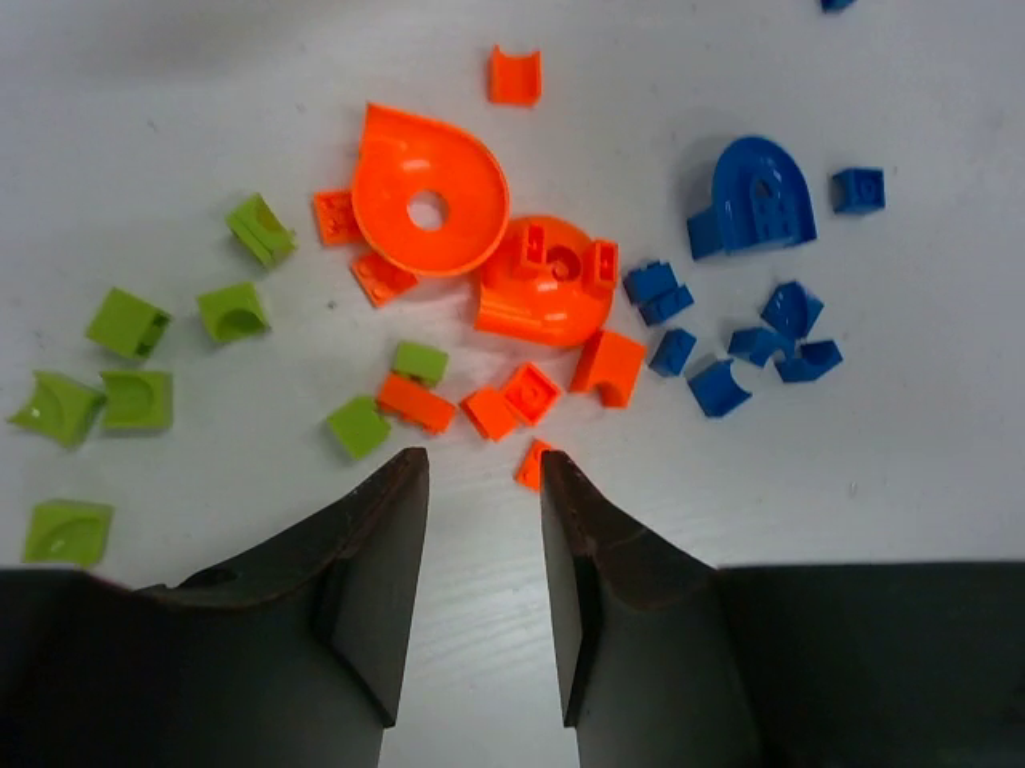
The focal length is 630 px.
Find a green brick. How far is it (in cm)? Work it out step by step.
Pixel: (130, 327)
Opposite edges: (115, 350), (142, 299)
Size in the image = sqrt((142 - 115)^2 + (350 - 299)^2) = 58 px
Physical size ≈ 1.6 cm
Distance from the camera = focal length * physical size / size in the image = 630 * 1.6 / 58 = 17.4 cm
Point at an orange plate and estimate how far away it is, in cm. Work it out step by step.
Pixel: (414, 156)
Opposite edges: (352, 180), (506, 211)
Size in the image = sqrt((506 - 352)^2 + (211 - 180)^2) = 157 px
Physical size ≈ 4.7 cm
Distance from the camera = focal length * physical size / size in the image = 630 * 4.7 / 157 = 18.9 cm
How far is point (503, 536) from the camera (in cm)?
21.0
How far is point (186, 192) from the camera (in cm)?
18.7
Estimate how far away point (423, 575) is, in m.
0.20
